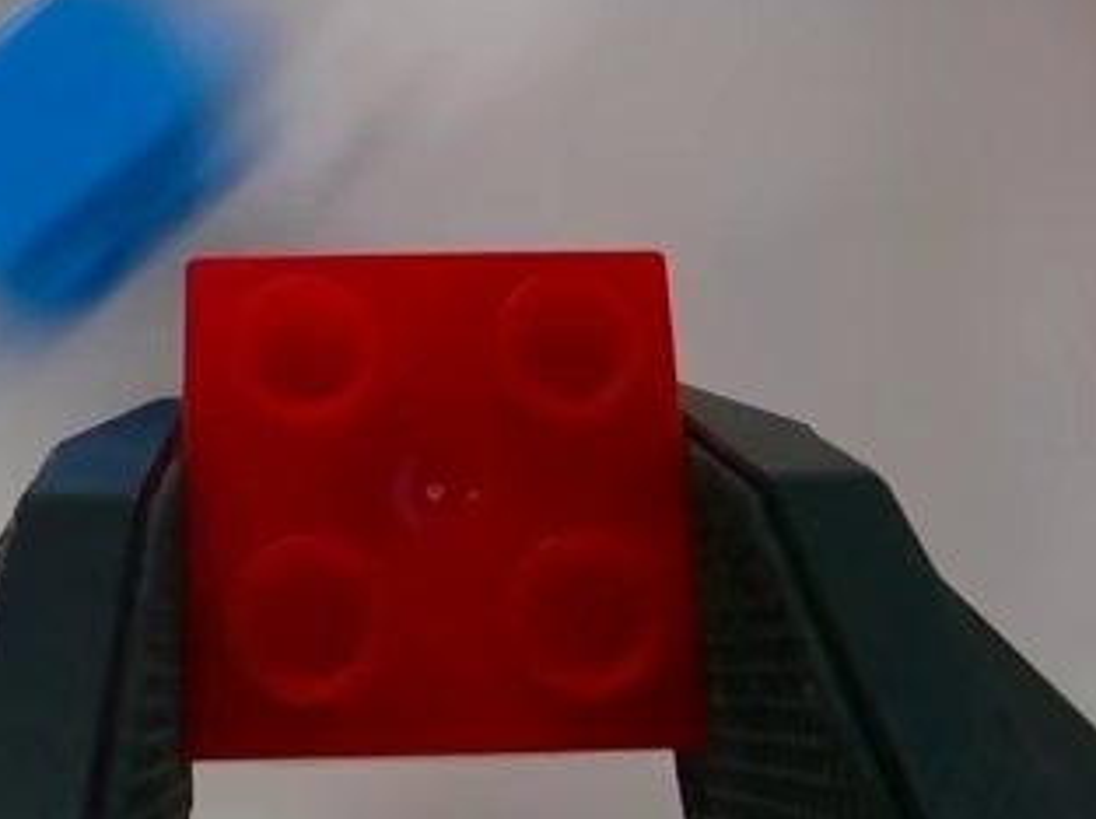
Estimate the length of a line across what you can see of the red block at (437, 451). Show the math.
Physical size ~ 3.0 cm
Edge pixels: (434, 252), (443, 753)
Size in the image = sqrt((443 - 434)**2 + (753 - 252)**2) = 501 px
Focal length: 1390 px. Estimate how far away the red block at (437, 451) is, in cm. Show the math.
Depth = focal length * physical size / size in the image = 1390 * 3.0 / 501 = 8.3 cm
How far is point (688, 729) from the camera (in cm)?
8.1
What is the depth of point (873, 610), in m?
0.067
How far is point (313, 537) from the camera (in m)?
0.083
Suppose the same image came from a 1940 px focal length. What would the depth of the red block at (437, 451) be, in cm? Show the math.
Depth = focal length * physical size / size in the image = 1940 * 3.0 / 501 = 11.6 cm
